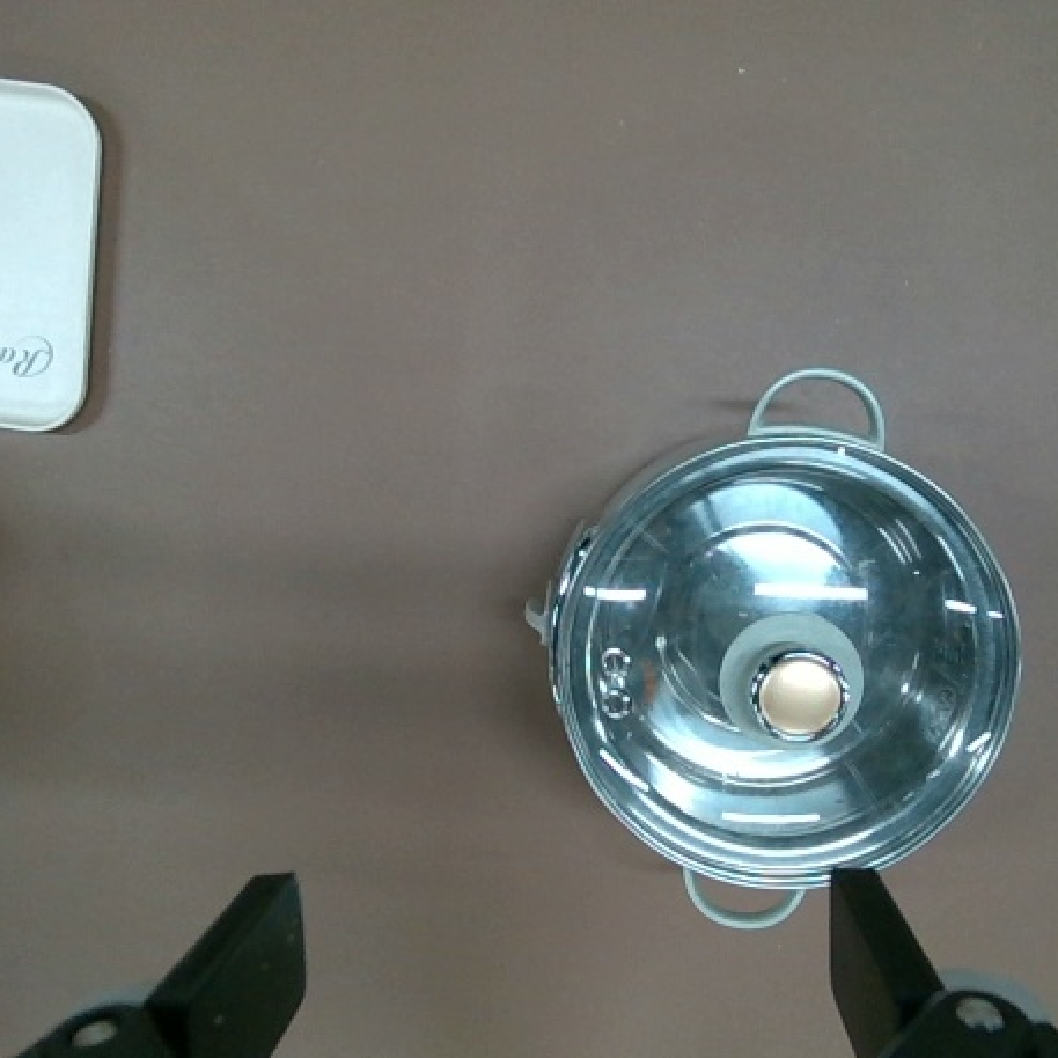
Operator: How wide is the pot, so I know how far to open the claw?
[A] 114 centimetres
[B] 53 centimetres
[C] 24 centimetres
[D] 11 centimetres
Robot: C
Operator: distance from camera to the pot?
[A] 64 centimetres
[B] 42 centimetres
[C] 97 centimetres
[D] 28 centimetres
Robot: B
